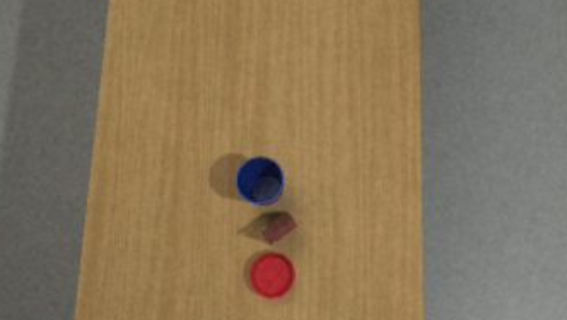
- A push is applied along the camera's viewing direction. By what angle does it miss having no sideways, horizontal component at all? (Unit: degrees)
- 16 degrees
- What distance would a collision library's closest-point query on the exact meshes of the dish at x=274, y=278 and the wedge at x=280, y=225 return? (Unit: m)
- 0.012 metres
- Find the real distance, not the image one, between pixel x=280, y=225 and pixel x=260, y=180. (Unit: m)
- 0.108 metres
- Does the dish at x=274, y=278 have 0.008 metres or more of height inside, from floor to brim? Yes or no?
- yes
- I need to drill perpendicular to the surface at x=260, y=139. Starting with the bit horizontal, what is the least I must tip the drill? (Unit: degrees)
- 90 degrees
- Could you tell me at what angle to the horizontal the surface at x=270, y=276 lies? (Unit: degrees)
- 0 degrees
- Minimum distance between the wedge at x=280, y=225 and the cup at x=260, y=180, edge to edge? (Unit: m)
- 0.022 metres
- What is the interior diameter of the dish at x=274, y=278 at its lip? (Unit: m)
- 0.067 metres
